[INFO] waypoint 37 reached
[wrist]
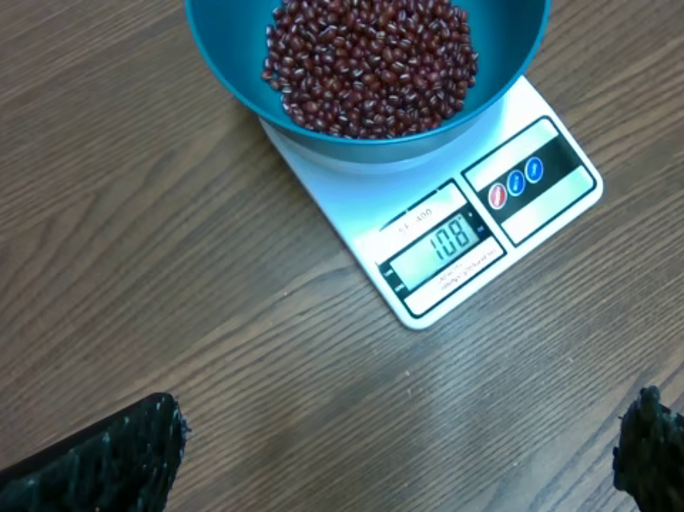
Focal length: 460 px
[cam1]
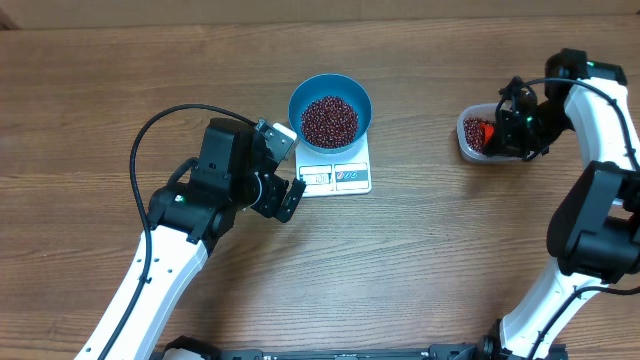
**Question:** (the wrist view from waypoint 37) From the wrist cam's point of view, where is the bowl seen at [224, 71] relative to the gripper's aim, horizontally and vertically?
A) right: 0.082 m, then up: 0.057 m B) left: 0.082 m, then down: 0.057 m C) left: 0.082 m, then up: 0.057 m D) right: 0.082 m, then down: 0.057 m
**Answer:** C)

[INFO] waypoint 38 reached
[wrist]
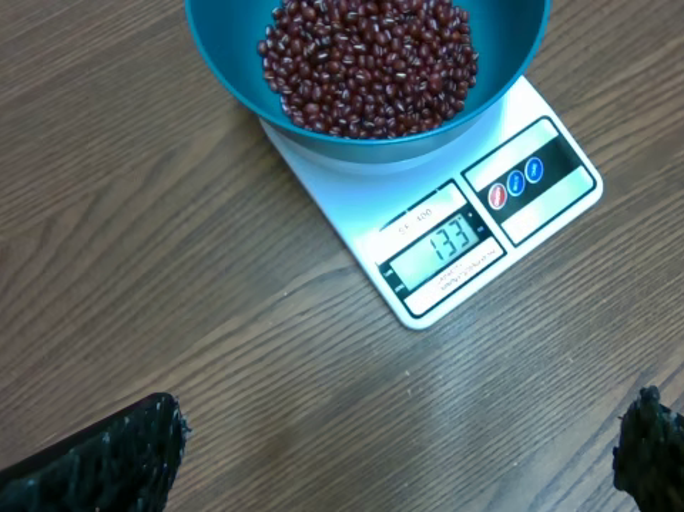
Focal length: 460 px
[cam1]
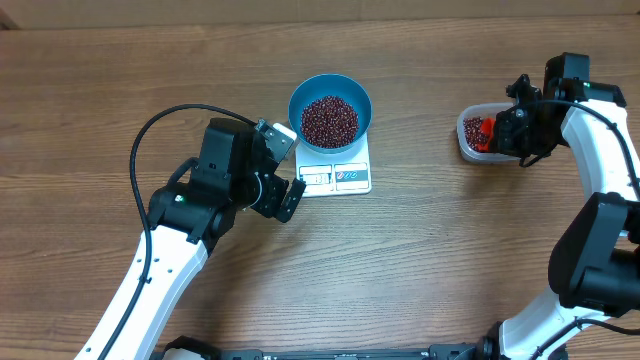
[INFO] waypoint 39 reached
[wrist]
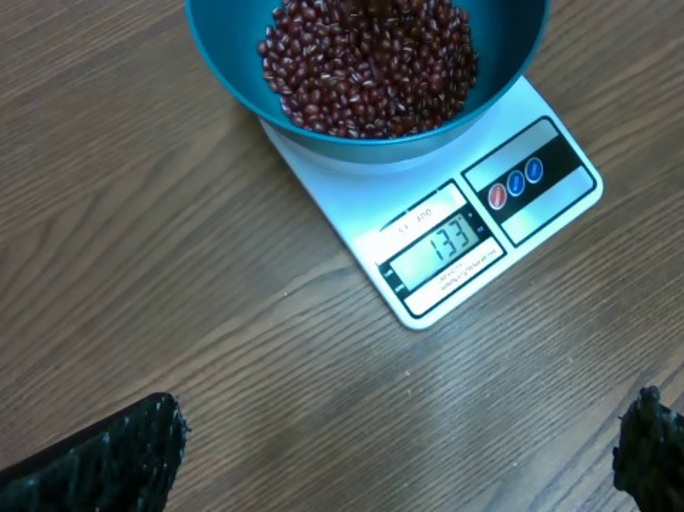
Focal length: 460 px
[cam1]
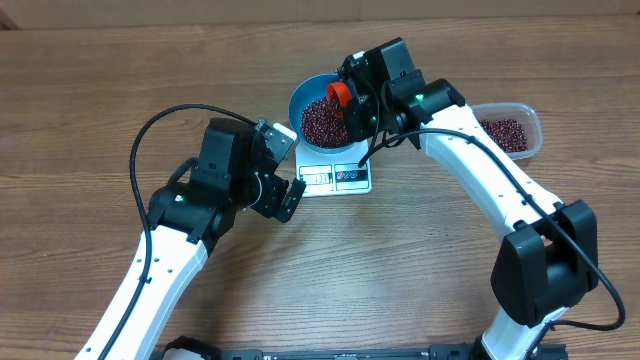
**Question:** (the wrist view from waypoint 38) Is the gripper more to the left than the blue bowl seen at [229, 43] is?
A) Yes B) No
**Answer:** B)

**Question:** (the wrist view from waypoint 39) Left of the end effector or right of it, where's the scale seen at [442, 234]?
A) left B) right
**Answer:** B)

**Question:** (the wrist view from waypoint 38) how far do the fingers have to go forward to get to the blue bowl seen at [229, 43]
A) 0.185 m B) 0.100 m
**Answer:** A)

